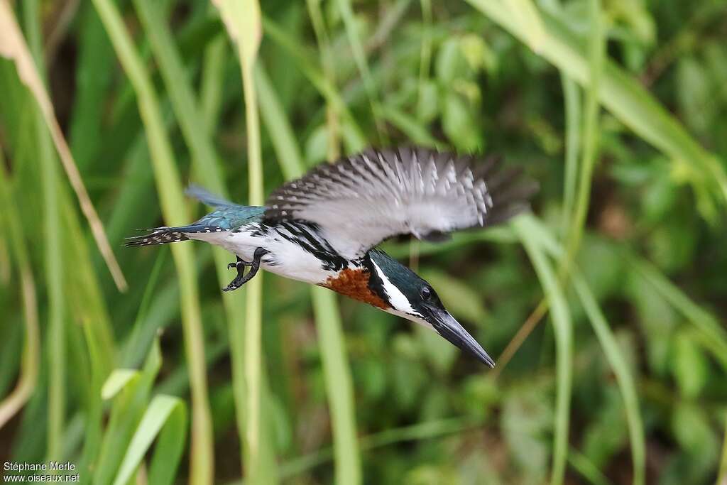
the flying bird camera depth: 42 inches.
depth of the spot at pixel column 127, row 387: 58 inches.
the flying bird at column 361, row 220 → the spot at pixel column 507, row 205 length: 5 inches.
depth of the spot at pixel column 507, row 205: 45 inches.
